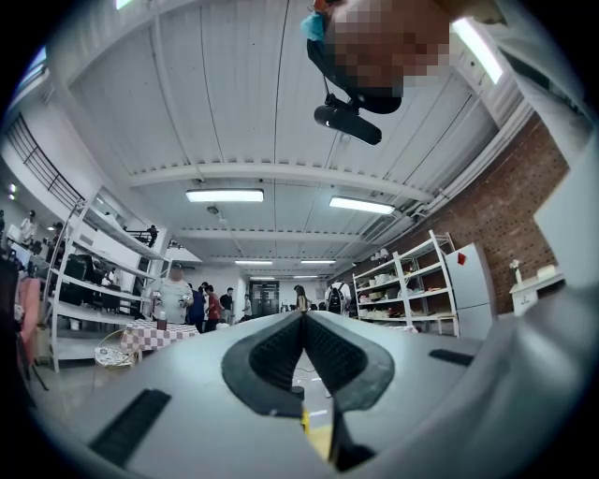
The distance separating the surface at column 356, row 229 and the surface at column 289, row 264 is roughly 249 cm.
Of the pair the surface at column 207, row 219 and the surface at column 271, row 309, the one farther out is the surface at column 271, row 309.
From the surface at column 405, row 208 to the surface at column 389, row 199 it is 59 cm.
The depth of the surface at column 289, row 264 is 484 cm.
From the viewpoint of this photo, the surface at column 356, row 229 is 368 cm away.
